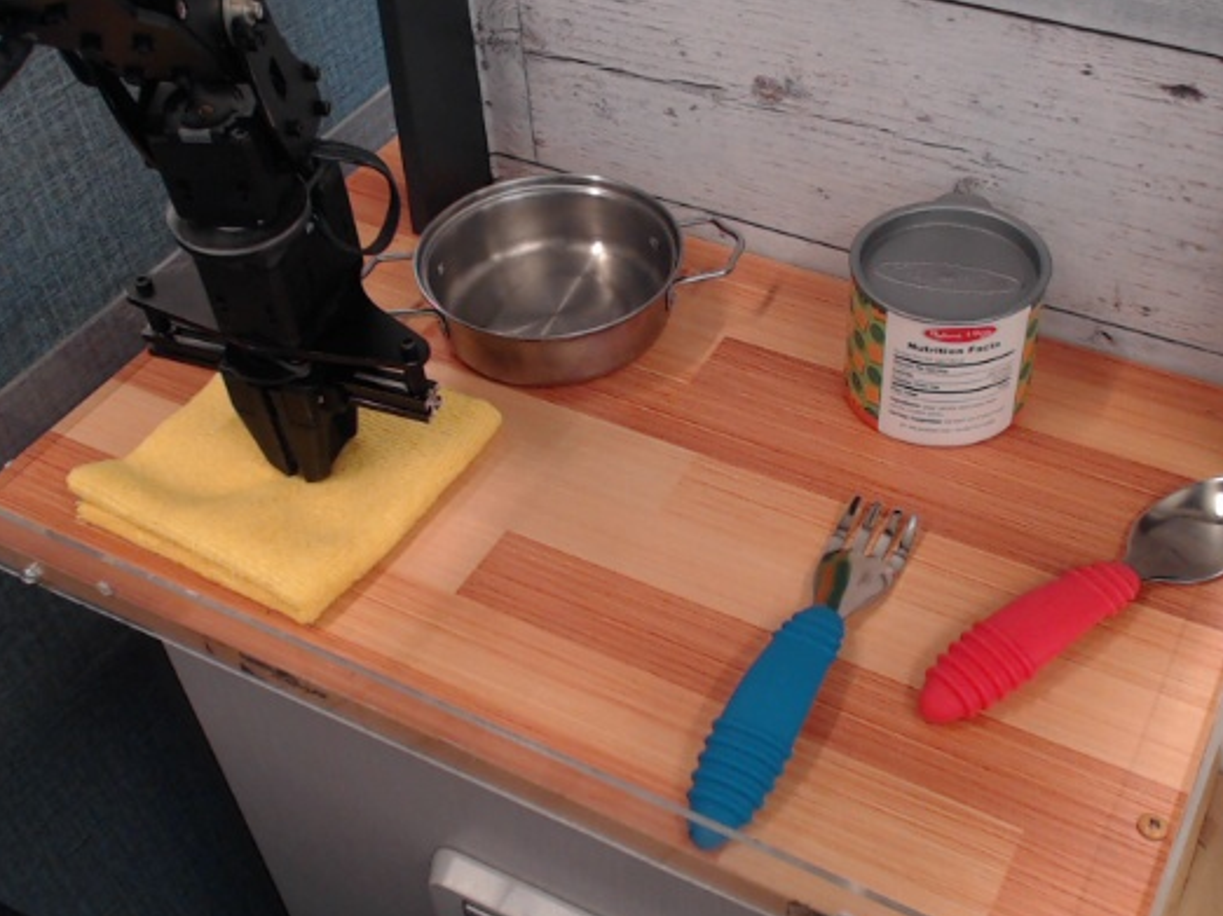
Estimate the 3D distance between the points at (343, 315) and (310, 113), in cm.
6.5
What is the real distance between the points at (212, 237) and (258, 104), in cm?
4.9
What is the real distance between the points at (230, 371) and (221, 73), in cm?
12.1
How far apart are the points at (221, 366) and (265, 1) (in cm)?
13.0
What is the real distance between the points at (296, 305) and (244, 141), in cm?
6.3
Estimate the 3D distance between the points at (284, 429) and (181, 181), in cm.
11.3
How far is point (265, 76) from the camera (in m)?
0.37
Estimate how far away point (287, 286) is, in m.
0.42
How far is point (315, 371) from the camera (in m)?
0.45
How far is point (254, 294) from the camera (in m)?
0.42
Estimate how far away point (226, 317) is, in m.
0.44
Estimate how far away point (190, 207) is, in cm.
39.9
